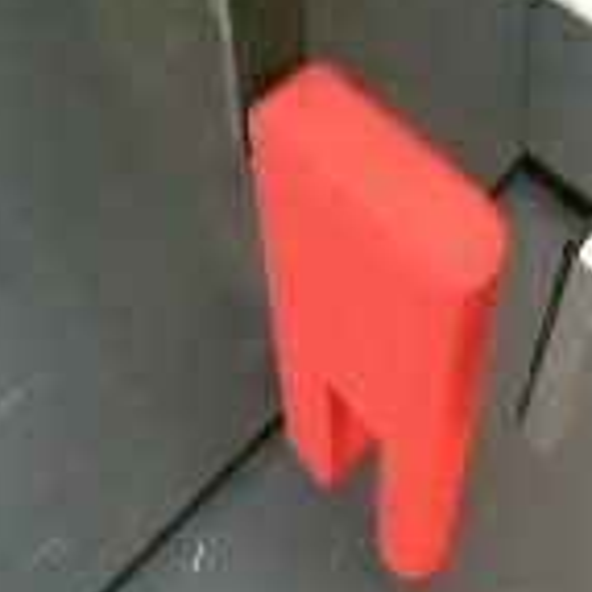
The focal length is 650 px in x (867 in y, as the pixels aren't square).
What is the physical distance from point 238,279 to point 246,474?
50mm

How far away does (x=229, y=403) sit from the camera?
0.701 ft

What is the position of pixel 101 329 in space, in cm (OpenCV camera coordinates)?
(-5.7, 0.8, 19.7)

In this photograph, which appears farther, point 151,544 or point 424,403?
point 151,544

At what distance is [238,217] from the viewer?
21.7 centimetres

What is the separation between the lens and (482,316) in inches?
5.03

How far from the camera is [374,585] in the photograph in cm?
19.6

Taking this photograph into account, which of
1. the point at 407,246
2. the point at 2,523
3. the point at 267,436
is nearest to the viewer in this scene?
the point at 407,246

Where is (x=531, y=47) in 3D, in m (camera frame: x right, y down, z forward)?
(0.102, -0.080, 0.279)

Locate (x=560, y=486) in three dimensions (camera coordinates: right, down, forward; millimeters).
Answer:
(89, 48, 208)

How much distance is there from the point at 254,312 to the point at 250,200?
28 mm

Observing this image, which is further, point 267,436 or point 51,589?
point 267,436

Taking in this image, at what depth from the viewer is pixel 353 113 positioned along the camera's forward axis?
14.7 cm

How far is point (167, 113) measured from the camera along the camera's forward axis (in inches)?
8.19

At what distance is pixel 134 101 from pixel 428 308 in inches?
4.59

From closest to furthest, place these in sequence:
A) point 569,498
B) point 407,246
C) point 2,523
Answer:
point 407,246
point 2,523
point 569,498

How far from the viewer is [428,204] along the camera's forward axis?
0.13m

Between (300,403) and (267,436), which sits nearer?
(300,403)

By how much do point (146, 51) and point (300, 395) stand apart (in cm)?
9.1

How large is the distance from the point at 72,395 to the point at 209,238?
5.5cm

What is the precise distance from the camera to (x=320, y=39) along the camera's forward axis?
22.9 cm

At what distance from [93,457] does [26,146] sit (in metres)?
0.07

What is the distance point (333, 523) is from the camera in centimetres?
20.8
